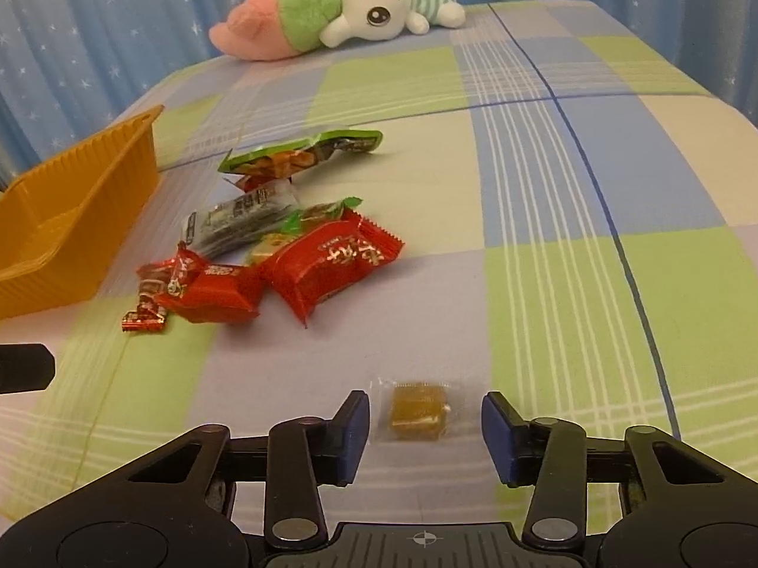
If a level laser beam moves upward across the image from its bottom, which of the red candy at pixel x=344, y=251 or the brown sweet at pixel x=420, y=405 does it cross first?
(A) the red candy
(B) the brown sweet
B
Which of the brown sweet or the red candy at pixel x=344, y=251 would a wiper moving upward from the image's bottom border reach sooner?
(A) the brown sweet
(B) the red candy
A
